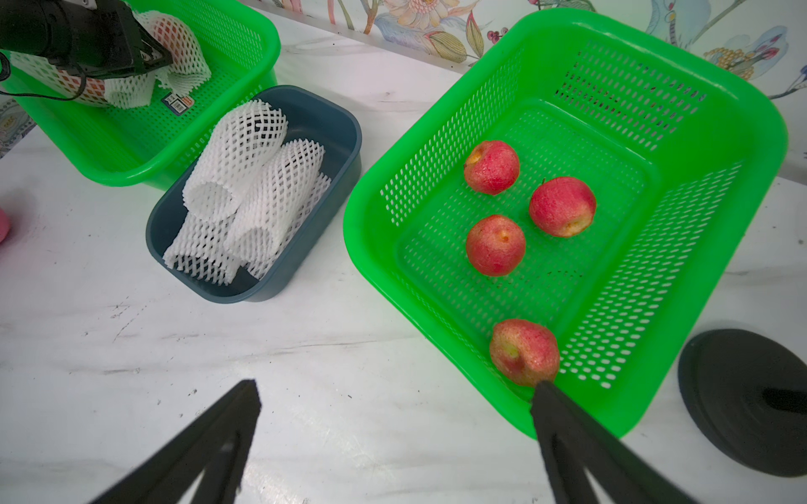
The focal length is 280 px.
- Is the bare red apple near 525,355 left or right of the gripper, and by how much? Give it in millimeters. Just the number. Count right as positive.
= 112
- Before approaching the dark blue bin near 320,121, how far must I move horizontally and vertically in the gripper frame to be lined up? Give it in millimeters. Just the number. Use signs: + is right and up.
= (-101, 54)
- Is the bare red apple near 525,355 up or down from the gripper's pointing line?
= down
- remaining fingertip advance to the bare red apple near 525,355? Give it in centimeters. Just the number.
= 11.6
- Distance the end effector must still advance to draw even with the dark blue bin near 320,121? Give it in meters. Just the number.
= 0.341
